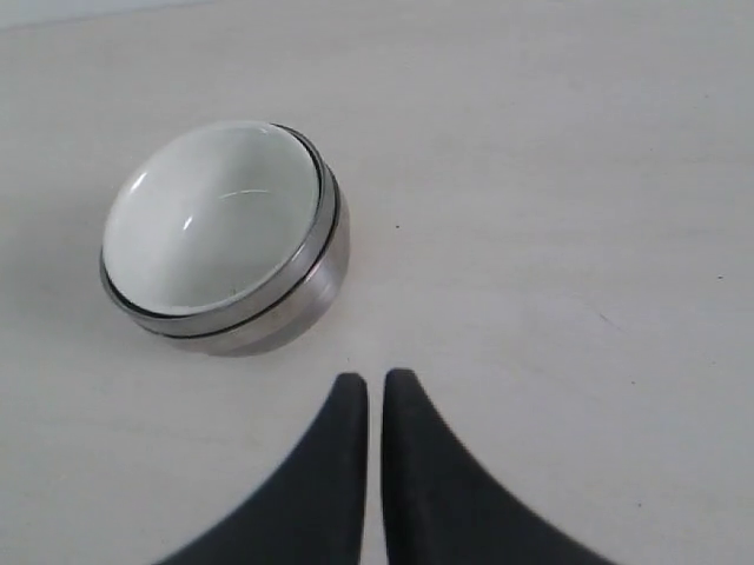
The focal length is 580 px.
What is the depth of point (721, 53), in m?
0.389
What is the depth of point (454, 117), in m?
0.434
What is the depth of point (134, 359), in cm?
39.3
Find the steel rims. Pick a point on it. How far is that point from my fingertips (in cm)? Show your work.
Where the fingertips would meet: pixel (372, 412), depth: about 12.0 cm
Steel rims: pixel (309, 296), depth: about 31.4 cm
Forward = object depth - fingertip depth = 31.4 - 12.0 = 19.4 cm
Right of the fingertips: about -3.5 cm
Down from the fingertips: about -1.2 cm
Straight-line distance = sqrt(forward^2 + right^2 + down^2) = sqrt(19.4^2 + (-3.5)^2 + (-1.2)^2) = 19.7 cm
